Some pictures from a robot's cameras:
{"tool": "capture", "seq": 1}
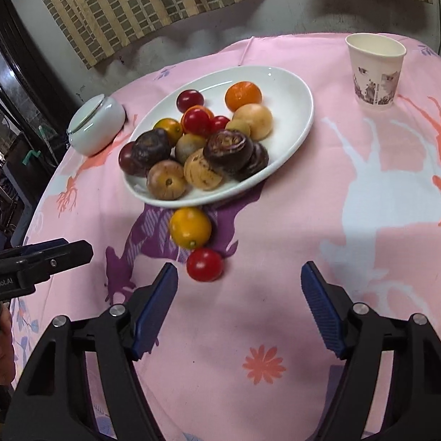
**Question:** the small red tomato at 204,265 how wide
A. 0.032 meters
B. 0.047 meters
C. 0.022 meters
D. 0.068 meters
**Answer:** A. 0.032 meters

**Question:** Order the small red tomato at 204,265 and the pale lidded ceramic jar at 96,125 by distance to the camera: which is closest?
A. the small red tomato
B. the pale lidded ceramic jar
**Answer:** A. the small red tomato

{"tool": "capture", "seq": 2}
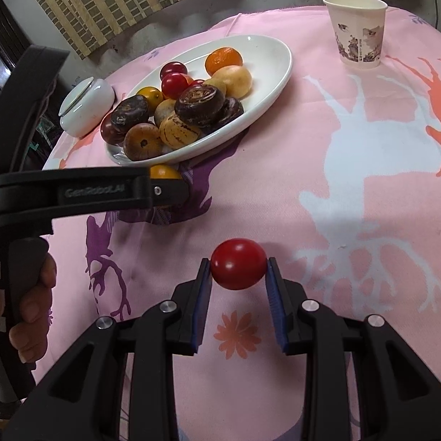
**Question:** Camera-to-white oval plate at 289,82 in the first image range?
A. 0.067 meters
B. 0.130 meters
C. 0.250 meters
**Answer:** C. 0.250 meters

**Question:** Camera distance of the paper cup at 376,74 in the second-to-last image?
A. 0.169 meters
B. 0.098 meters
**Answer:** A. 0.169 meters

